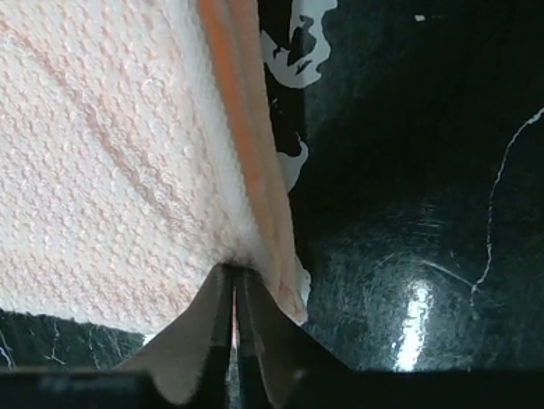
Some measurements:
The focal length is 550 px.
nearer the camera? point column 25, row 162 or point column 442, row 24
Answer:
Point column 442, row 24
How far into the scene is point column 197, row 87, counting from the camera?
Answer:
Around 11.3 cm
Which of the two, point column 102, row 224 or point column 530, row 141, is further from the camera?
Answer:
Point column 102, row 224
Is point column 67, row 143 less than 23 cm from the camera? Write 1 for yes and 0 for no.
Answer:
1
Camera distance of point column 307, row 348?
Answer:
Around 9.1 cm
